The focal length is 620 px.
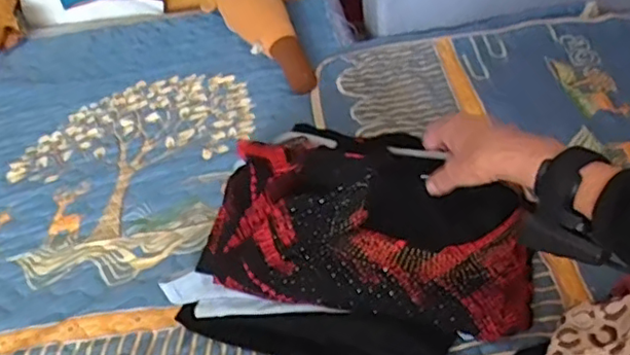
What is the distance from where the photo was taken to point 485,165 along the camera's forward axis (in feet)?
1.66

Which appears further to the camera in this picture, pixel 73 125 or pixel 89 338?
pixel 73 125

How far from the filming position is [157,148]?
0.83m

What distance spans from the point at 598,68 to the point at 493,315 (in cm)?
49.1

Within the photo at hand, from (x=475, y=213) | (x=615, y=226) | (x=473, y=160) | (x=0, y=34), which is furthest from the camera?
(x=0, y=34)

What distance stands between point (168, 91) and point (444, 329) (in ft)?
1.93

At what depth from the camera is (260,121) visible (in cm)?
84.9

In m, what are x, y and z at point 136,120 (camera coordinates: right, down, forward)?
(-0.251, -0.079, 0.889)

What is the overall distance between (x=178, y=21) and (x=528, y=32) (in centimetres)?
59.5

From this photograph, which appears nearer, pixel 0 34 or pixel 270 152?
pixel 270 152

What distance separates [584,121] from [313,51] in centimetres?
41.8

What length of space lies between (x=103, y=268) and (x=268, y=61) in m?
0.42

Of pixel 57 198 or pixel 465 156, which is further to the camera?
pixel 57 198

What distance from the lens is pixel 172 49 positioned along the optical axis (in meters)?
1.03

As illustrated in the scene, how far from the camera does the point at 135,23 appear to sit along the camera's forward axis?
113.6cm

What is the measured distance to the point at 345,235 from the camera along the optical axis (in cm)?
58.0

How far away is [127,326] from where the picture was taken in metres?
0.62

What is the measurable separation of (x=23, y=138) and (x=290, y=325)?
0.54 m

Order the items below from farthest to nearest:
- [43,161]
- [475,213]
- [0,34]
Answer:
[0,34] > [43,161] > [475,213]

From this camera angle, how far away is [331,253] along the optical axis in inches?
22.35

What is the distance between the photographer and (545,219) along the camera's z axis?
473 millimetres

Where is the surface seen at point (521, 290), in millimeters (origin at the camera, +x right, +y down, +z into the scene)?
(190, 104, 556)

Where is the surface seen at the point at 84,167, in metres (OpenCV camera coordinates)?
(-0.296, -0.013, 0.818)
